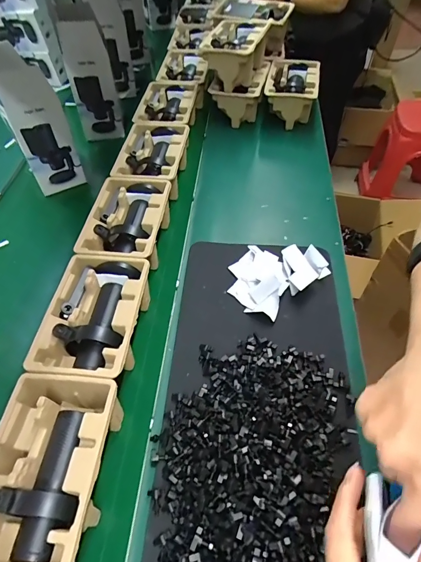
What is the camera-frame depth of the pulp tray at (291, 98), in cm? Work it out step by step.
Opposite edges: (290, 59), (290, 130)
Actual size parallel to the image plane ≈ 21.2 cm
Apparent size = 130 - 59 = 71 px
Focal length ≈ 360 px
Distance from the camera = focal length · actual size / apparent size = 360 · 21.2 / 71 = 107.5 cm
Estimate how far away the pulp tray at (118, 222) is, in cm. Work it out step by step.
Opposite edges: (169, 181), (151, 268)
Actual size parallel to the image plane ≈ 18.7 cm
Apparent size = √((169 - 151)² + (268 - 181)²) = 89 px
Distance from the camera = focal length · actual size / apparent size = 360 · 18.7 / 89 = 75.6 cm
